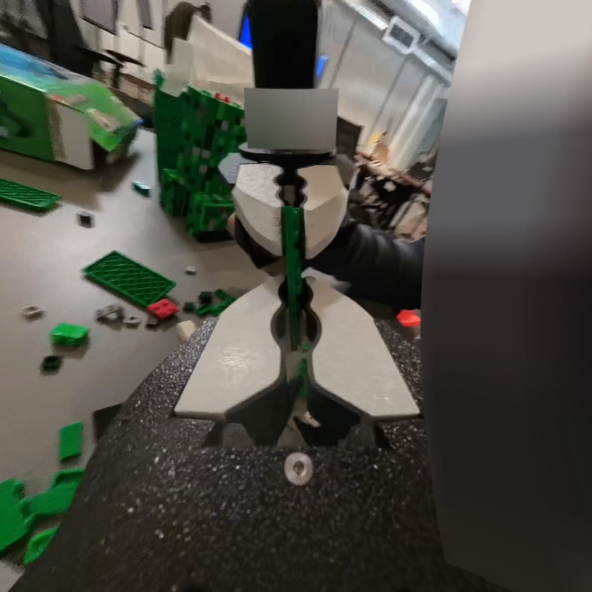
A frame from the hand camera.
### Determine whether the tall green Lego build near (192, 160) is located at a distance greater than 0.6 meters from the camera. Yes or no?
No

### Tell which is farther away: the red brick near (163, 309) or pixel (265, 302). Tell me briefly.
That's the red brick near (163, 309).

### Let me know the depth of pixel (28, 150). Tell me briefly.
It's roughly 0.300 meters from the lens.

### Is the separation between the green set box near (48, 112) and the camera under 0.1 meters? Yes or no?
No

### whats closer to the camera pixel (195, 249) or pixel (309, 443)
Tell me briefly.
I'd say pixel (309, 443).

